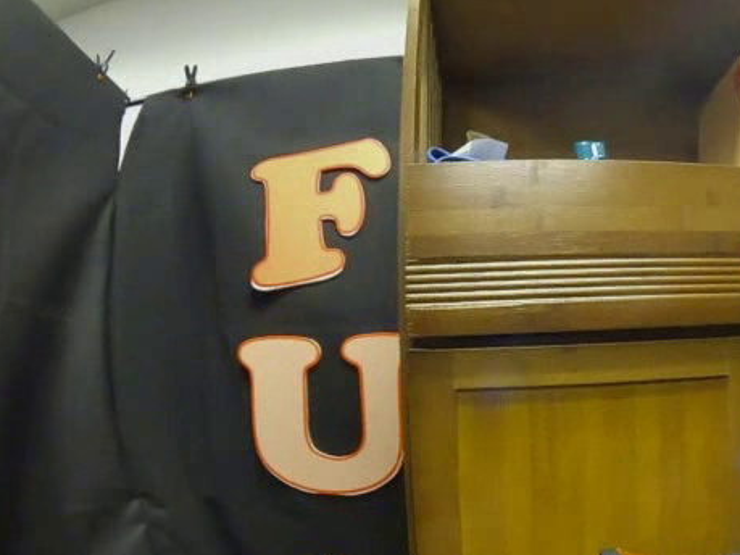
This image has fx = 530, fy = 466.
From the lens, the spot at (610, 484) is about 31.2 centimeters away.
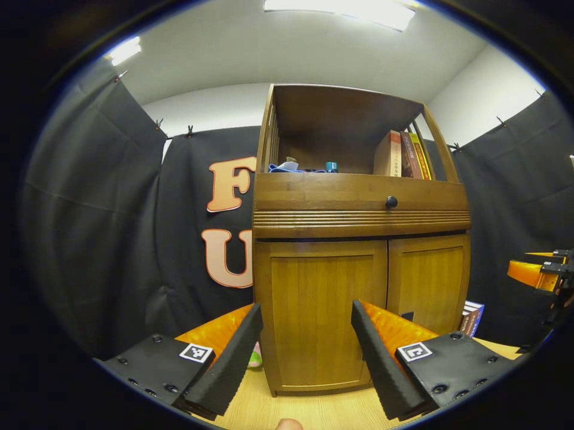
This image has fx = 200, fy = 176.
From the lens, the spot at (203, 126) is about 115.9 centimeters away.
